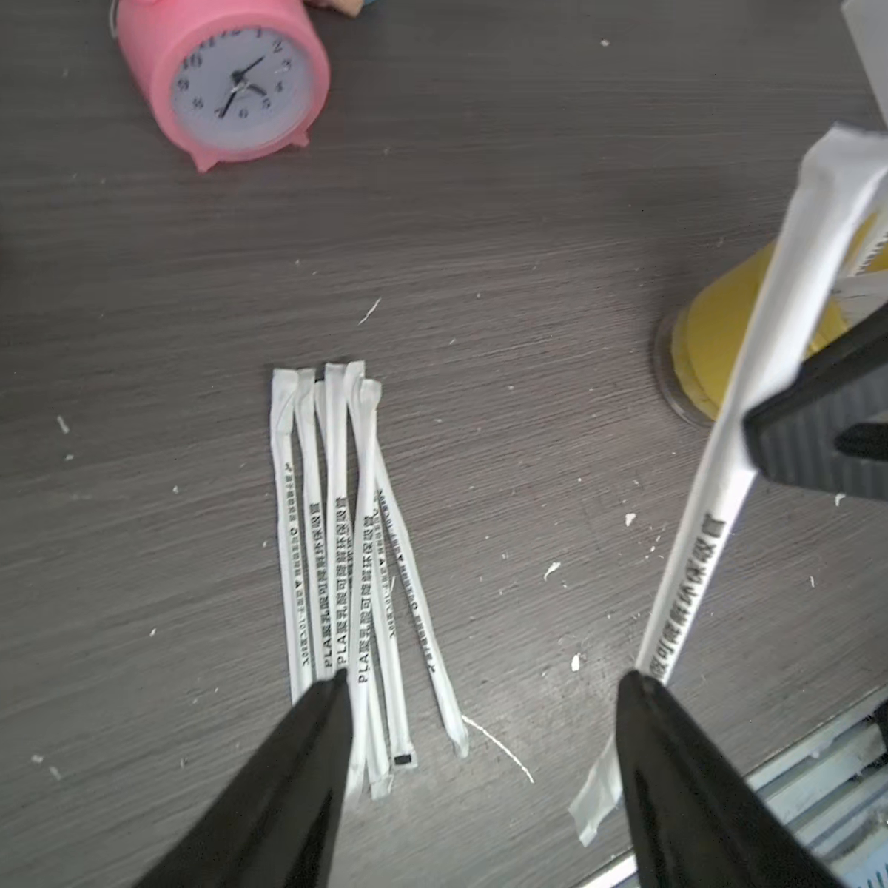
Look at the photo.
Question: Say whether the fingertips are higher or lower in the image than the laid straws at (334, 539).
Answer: The fingertips are lower in the image.

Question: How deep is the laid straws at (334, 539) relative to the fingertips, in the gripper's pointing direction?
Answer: Roughly 17.8 centimeters ahead of the tips.

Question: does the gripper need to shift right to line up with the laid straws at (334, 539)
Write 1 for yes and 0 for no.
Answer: 0

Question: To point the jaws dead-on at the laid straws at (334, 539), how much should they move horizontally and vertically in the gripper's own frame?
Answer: Move the gripper 8.6 centimeters to the left and 10.5 centimeters down.

